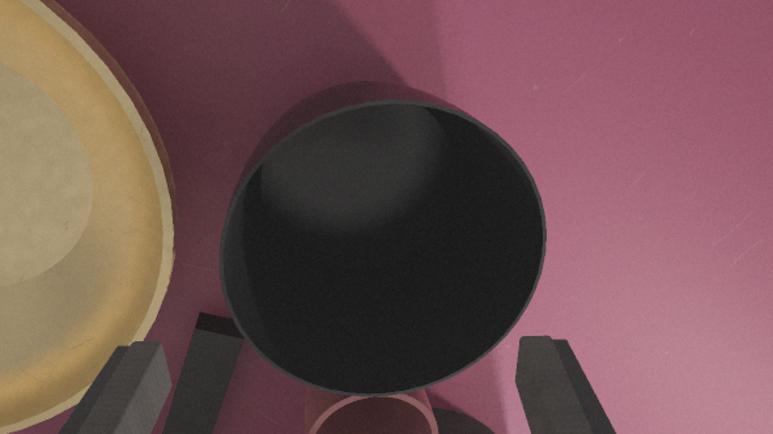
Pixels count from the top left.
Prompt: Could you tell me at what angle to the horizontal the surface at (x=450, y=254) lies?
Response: Roughly 80 degrees.

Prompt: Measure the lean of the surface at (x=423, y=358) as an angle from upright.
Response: Roughly 1 degree.

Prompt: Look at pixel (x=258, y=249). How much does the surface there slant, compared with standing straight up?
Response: Roughly 8 degrees.

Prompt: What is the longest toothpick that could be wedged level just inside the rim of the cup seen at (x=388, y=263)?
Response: Roughly 9.3 centimeters.

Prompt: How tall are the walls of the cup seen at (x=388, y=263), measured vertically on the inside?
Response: Roughly 6.6 centimeters.

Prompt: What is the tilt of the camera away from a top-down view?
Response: Roughly 26 degrees.

